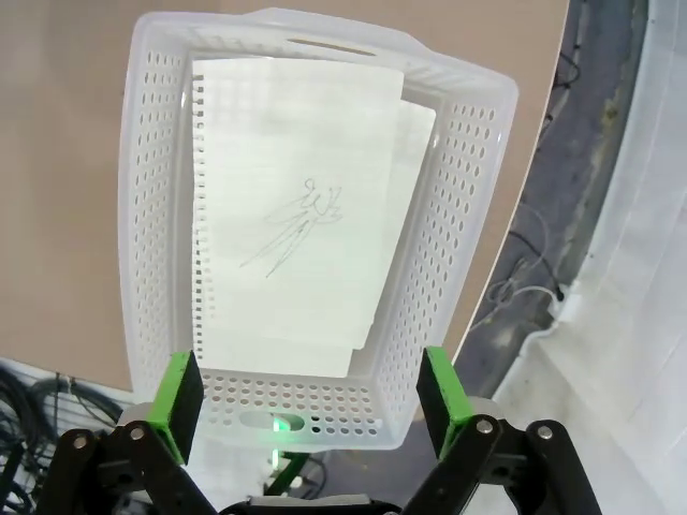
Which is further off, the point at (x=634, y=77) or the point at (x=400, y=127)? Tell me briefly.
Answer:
The point at (x=634, y=77) is more distant.
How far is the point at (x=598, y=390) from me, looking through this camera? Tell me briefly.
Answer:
Depth: 108.8 centimeters.
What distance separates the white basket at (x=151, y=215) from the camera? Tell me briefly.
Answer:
Somewhere near 23.4 centimeters.
